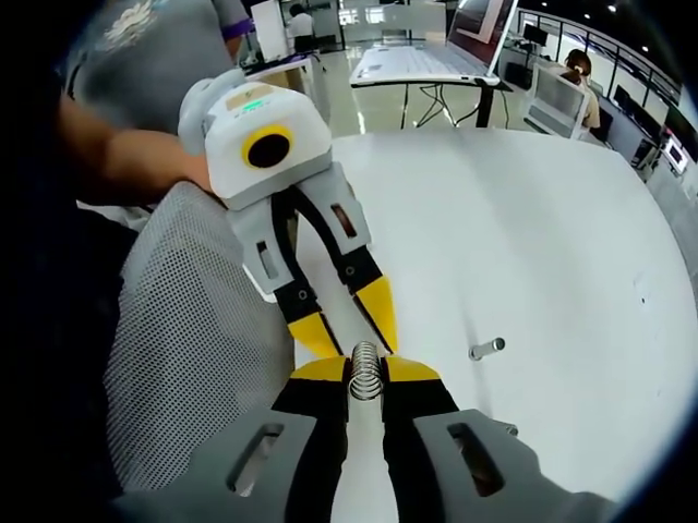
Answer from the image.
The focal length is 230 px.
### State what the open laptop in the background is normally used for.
It is normally used for computing tasks such as typing, browsing and running software.

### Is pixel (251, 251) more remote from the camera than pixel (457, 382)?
no

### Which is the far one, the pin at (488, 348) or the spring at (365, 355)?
the pin

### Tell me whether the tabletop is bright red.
No, it is white.

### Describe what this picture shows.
Two grippers with yellow-tipped jaws meet at a small metal coil over a white table in an office, with people and computers in the background.

